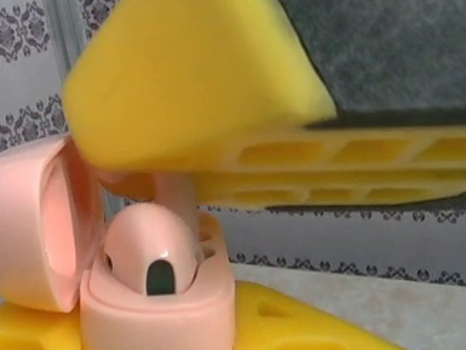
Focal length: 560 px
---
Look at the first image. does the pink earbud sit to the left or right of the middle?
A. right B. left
B

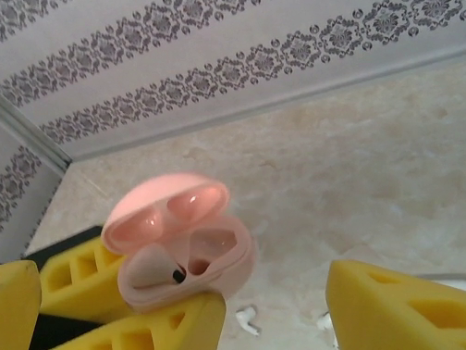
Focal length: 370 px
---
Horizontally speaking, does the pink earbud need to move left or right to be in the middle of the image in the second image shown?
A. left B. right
B

